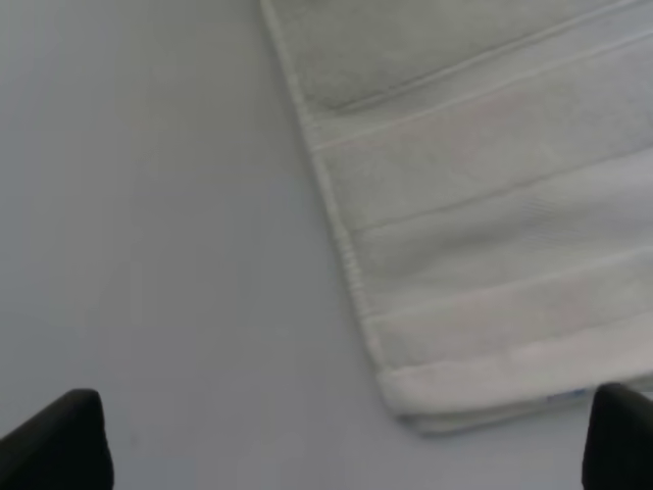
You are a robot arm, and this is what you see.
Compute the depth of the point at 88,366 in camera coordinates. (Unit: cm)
24.1 cm.
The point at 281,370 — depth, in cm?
22.6 cm.
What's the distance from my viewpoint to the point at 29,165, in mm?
224 mm.
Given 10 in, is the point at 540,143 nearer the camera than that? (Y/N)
Y.
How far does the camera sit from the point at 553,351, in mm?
204 mm.
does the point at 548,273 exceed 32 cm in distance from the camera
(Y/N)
N.
